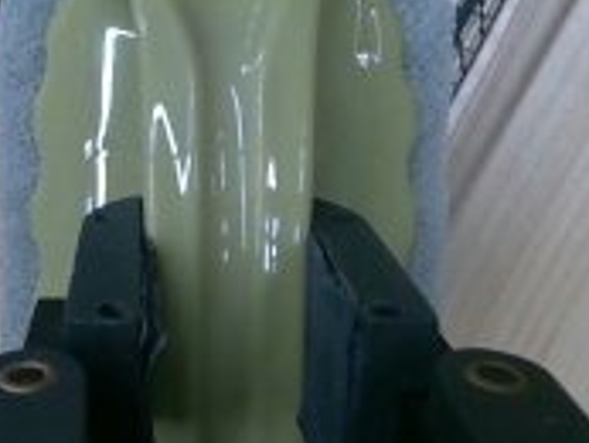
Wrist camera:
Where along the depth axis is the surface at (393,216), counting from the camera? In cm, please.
11.8
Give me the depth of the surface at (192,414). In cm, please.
9.3
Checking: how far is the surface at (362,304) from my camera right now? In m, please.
0.081
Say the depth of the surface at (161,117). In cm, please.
9.2
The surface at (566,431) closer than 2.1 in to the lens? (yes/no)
No.
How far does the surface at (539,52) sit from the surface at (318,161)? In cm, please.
19.5
